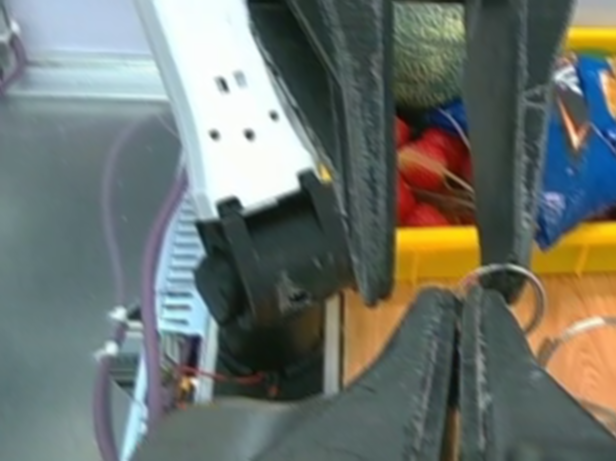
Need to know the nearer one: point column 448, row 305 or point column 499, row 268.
point column 448, row 305
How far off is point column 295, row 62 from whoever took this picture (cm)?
18.7 cm
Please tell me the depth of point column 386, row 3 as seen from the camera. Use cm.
14.7 cm
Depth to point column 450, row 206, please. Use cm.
62.8 cm
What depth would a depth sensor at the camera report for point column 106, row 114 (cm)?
77.2 cm
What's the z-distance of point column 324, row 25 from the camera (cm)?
15.5 cm
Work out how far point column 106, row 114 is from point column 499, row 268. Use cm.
65.5 cm
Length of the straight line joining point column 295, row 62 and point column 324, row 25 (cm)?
3.2 cm
